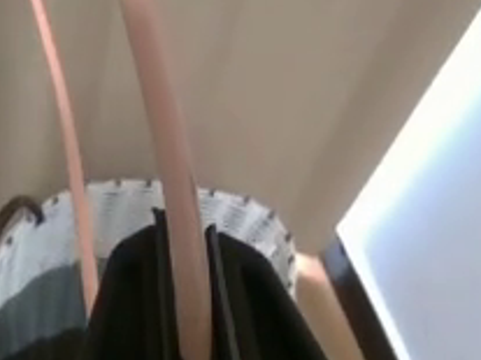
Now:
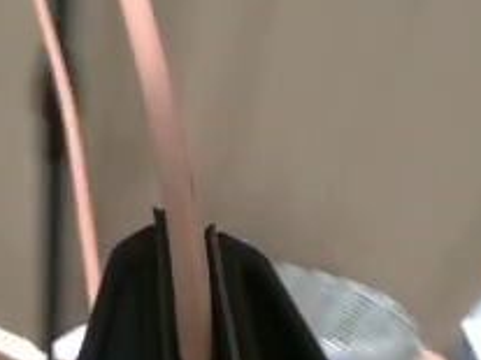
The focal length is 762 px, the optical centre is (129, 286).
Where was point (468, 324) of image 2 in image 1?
[341, 227]
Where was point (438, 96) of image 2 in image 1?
[297, 0]
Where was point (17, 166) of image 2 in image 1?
out of view
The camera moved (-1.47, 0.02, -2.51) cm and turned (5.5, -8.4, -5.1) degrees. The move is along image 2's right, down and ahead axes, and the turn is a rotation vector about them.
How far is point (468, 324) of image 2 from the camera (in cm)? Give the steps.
In image 1: (341, 227)
Lens distortion: small
Without the rotation = (341, 227) rotated by (-5.5, 8.4, 5.1) degrees = (468, 324)
Shift in x = 468 - 468 = 0 px, too small to triangulate
Depth ≈ 129.1 cm
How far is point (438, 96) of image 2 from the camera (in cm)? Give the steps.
In image 1: (297, 0)
Lens distortion: small
Without the rotation = (297, 0) rotated by (-5.5, 8.4, 5.1) degrees = (434, 91)
Shift in y = 91 - 96 = -5 px, too small to triangulate
Depth ≈ 94.5 cm
